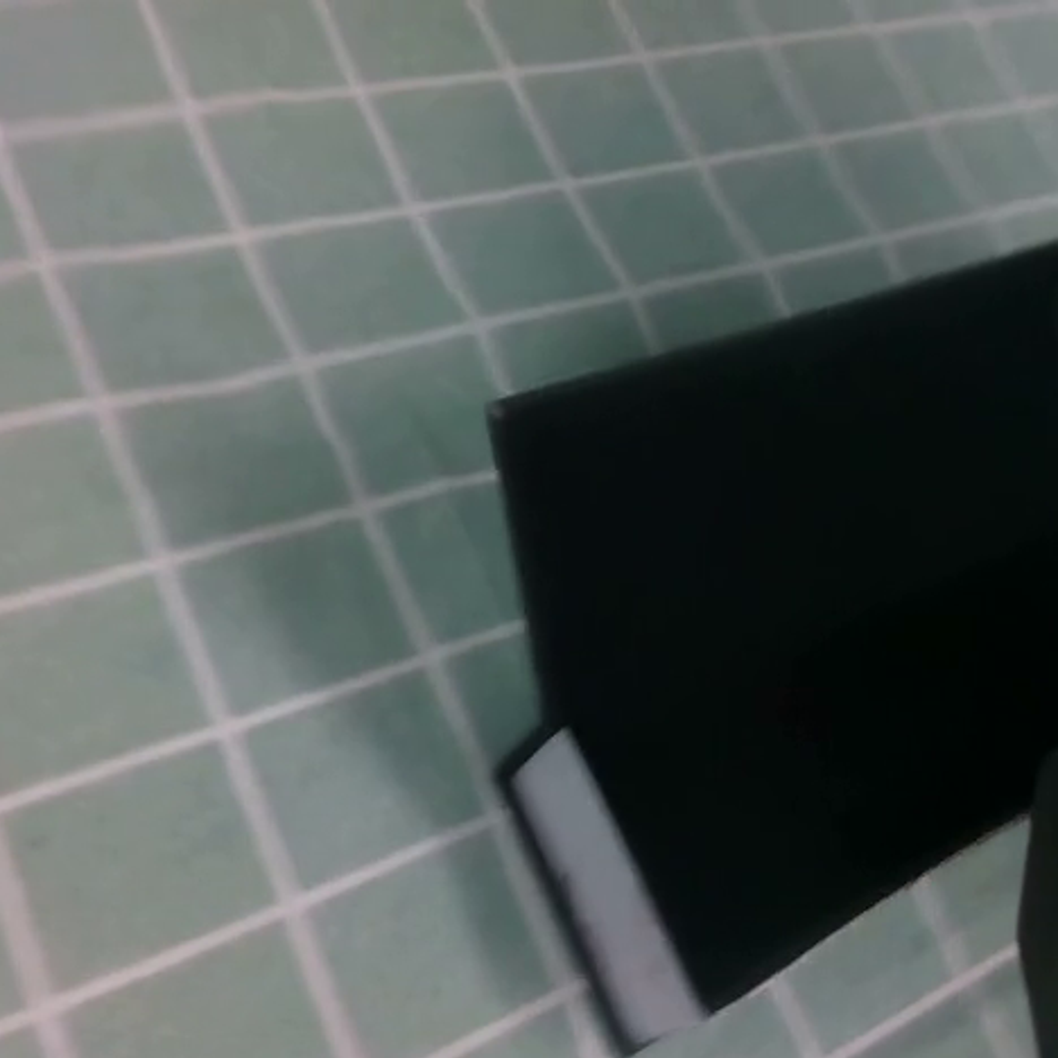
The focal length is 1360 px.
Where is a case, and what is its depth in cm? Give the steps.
Pixel: (814, 654)
Edge pixels: (732, 338), (890, 893)
Apparent size = sqrt((890 - 732)**2 + (893 - 338)**2) = 577 px
True size ~ 12.2 cm
Distance = focal length * true size / apparent size = 1360 * 12.2 / 577 = 28.8 cm
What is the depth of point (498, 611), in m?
0.323
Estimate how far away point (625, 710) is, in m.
0.281
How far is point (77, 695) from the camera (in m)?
0.279
